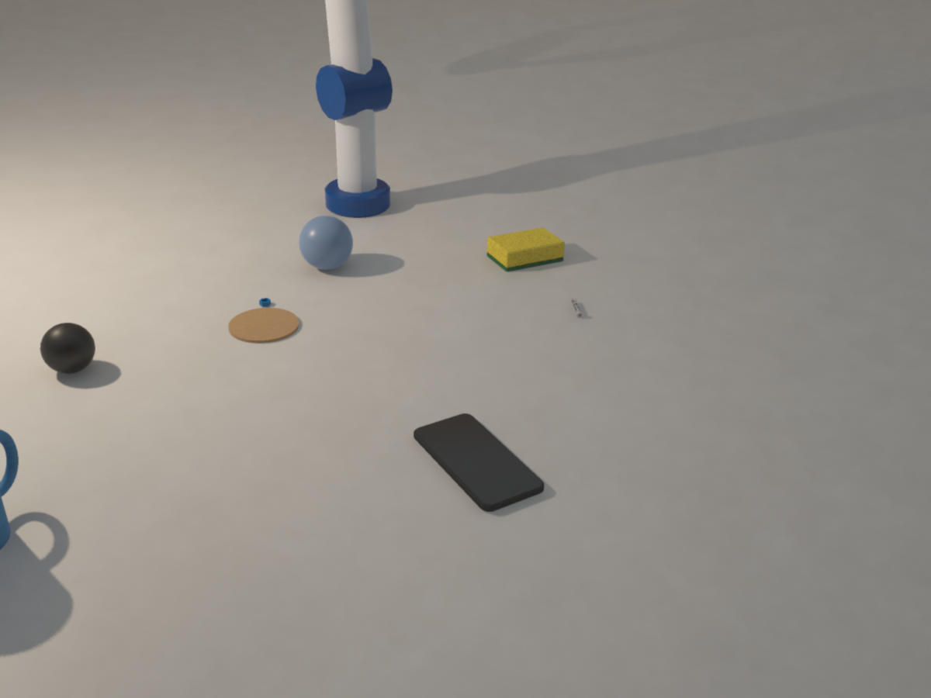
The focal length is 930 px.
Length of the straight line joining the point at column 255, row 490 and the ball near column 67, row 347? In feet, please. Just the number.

1.0

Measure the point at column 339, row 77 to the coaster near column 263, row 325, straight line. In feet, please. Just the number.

1.4

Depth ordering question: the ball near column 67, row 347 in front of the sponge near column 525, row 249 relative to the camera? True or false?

true

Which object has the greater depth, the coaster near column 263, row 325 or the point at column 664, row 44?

point at column 664, row 44

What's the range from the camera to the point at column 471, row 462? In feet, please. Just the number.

3.0

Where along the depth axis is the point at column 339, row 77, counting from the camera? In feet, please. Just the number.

4.4

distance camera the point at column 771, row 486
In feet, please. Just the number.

2.9

